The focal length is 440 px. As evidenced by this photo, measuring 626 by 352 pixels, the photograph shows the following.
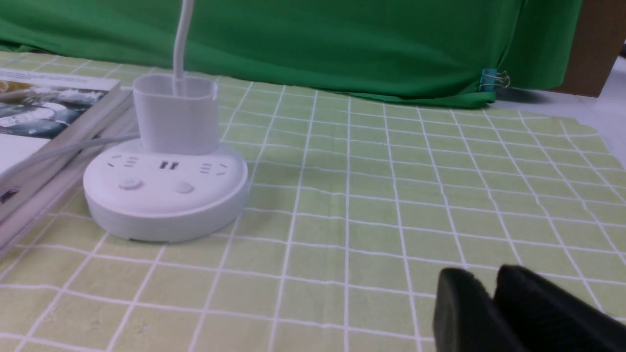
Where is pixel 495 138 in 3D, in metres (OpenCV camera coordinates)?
(0.223, -0.059, 0.574)

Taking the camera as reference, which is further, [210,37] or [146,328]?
[210,37]

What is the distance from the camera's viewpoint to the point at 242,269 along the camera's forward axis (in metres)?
0.338

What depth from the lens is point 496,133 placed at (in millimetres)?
589

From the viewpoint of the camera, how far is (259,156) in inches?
18.90

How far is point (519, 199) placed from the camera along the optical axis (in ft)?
1.500

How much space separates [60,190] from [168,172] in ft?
0.324

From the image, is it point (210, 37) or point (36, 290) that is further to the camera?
point (210, 37)

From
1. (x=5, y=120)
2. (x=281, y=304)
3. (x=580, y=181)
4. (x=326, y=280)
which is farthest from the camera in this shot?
(x=580, y=181)

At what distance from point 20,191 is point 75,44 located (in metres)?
0.384

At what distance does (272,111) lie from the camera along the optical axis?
58.0cm

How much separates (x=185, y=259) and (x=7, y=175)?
0.487 ft

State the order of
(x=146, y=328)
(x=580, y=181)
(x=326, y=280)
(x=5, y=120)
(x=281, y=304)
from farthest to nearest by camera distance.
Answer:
(x=580, y=181), (x=5, y=120), (x=326, y=280), (x=281, y=304), (x=146, y=328)

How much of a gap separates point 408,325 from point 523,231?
0.563 ft

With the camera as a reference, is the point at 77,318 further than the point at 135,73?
No

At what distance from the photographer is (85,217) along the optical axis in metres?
0.368

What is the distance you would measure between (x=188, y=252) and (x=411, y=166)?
0.262 m

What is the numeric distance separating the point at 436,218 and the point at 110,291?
0.279 metres

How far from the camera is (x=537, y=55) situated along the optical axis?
0.639m

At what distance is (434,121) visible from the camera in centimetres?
60.2

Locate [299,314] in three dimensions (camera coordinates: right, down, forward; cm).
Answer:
(-1.6, 9.0, 30.7)

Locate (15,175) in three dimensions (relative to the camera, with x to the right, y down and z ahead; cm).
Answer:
(-23.8, -0.7, 34.6)

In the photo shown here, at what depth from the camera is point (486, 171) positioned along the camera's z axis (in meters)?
0.499
